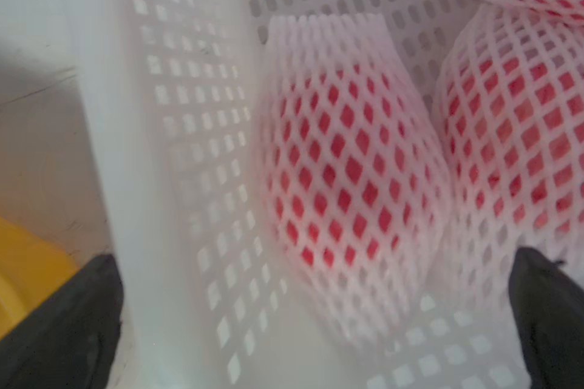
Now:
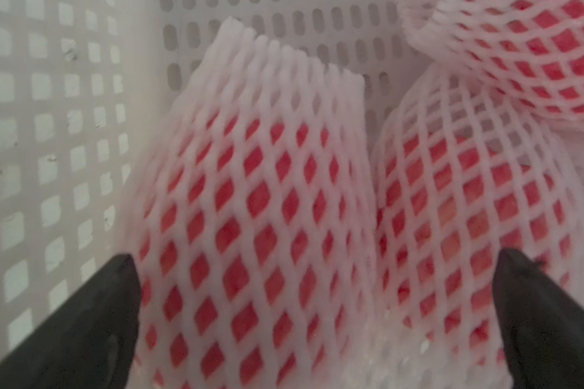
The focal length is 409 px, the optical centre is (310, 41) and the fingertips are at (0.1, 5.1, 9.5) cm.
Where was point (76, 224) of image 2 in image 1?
[237, 184]
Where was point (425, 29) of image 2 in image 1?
out of view
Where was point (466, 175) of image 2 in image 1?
[517, 100]
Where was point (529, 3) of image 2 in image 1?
out of view
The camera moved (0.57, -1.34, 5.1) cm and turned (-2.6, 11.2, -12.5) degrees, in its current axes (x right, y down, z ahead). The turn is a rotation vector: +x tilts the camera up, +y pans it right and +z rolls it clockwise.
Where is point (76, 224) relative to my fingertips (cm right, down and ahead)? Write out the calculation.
Same point in image 1: (237, 184)
Lens distortion: small
Without the rotation = (237, 184) rotated by (2.6, -11.2, 12.5) degrees = (123, 143)
Parallax in y = 143 − 224 = -81 px
Pixels from centre = 143 − 41 = 102 px
Depth = (focal length × move down − pixels from centre × move ahead) / parallax = (409 × (-1.34) − 102 × 5.1) / (-81) = (-548.06 − 520.2) / (-81) = -1068.26 / (-81) = 13.2 cm
Right of the camera ≈ -7.6 cm
Down from the camera ≈ 5.5 cm
Offset = (right, down, depth) − fingertips = (-7.6, 5.5, 13.2) − (0.1, 5.1, 9.5) = (-7.7, 0.4, 3.7) cm
Would closing now pinch that exact spot? no
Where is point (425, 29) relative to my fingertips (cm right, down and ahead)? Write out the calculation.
Same point in image 1: out of view, so can't triangulate
Depth by eye ≈ 15.5 cm
Right of the camera = (x − centre x) × depth / focal length = (425 − 310) × 15.5 / 409 = 4.4 cm
Down from the camera = (y − centre y) × depth / focal length = (29 − 41) × 15.5 / 409 = -0.5 cm
Offset = (right, down, depth) − fingertips = (4.4, -0.5, 15.5) − (0.1, 5.1, 9.5) = (4.3, -5.6, 6.0) cm
Would closing now pinch that exact spot? no
